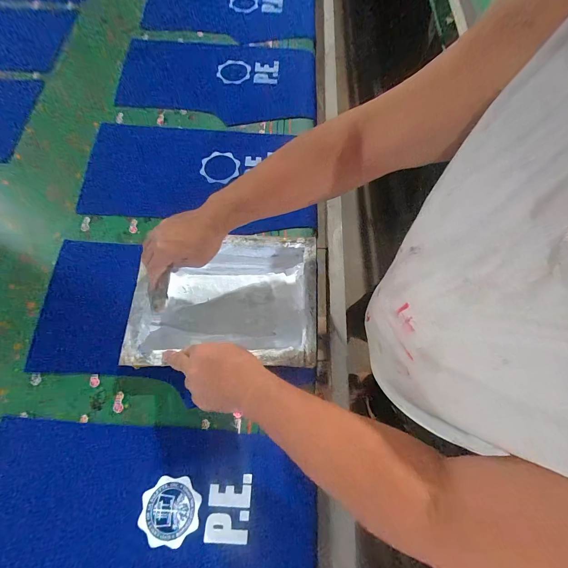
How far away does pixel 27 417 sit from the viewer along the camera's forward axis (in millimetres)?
470

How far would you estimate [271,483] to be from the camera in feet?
1.46

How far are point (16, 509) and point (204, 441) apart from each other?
30.2 cm

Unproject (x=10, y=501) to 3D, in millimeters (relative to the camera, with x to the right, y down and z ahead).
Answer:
(-429, 341, 438)

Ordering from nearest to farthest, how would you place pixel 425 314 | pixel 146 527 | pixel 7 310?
pixel 425 314, pixel 146 527, pixel 7 310

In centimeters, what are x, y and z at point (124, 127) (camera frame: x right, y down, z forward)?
(-36.7, -36.1, 64.5)

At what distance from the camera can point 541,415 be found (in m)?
0.20

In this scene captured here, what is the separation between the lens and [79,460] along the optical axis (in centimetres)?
45.4

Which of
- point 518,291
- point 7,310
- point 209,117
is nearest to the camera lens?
point 518,291

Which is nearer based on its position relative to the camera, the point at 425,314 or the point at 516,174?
the point at 516,174

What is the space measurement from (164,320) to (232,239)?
199 mm

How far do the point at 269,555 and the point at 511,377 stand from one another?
430mm

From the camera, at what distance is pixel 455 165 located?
0.29 m

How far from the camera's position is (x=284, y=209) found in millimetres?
434

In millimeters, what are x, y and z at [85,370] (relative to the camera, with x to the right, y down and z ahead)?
(-356, 154, 500)

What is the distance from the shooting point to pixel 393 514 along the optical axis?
0.25 meters

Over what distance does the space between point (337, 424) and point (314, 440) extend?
0.102 feet

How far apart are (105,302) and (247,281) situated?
0.912 ft

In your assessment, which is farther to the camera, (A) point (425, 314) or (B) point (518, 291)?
(A) point (425, 314)

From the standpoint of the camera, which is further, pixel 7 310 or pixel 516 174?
pixel 7 310

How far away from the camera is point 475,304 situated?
0.26 metres

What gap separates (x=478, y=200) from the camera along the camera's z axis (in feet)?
0.87

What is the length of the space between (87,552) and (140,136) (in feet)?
2.57
